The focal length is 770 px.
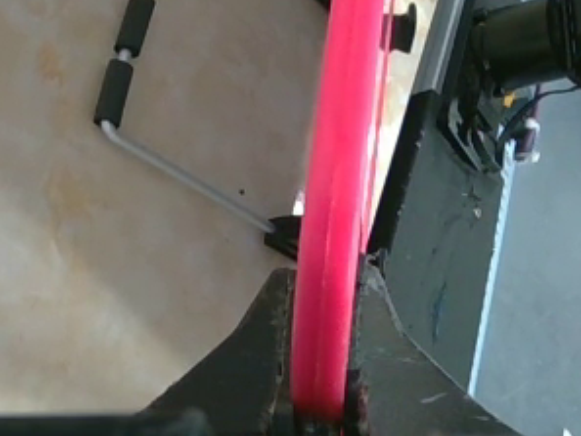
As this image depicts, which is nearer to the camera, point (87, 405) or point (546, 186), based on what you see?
point (87, 405)

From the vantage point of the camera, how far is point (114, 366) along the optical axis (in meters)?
0.29

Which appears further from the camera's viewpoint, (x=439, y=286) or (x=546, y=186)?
(x=546, y=186)

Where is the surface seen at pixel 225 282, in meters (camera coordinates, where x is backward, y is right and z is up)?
(-0.344, -0.029, -0.029)

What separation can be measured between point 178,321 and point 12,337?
7.6 centimetres

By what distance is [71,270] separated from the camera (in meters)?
0.28

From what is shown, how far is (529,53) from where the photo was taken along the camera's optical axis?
1.717 ft

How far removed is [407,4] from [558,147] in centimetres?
26.7

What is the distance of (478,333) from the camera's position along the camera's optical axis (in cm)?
52.8

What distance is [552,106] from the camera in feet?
2.29

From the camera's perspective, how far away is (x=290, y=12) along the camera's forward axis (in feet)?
1.32

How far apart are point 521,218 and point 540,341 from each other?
10.0cm

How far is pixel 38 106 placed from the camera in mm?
277

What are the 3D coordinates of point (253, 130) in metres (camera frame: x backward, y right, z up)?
(-0.369, -0.018, 0.043)

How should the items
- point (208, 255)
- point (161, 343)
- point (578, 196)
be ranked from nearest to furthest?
point (161, 343) < point (208, 255) < point (578, 196)

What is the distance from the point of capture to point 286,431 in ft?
0.25

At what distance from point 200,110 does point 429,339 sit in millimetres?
212
